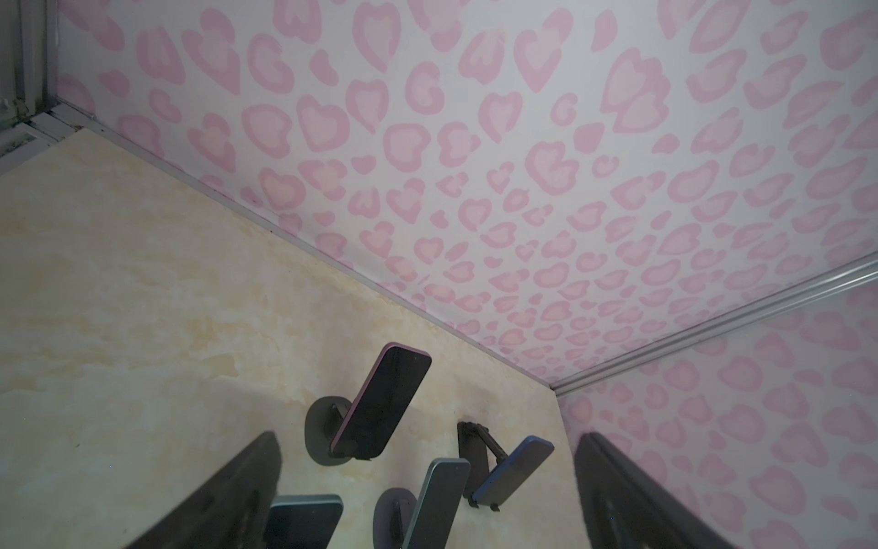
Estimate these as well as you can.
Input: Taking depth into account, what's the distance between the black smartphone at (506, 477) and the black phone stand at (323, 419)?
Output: 301 millimetres
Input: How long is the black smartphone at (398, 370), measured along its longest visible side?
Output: 145 millimetres
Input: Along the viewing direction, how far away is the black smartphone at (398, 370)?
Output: 359 millimetres
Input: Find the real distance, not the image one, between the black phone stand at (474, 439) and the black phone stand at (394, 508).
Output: 211 millimetres
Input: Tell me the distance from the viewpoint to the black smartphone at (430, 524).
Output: 372 millimetres
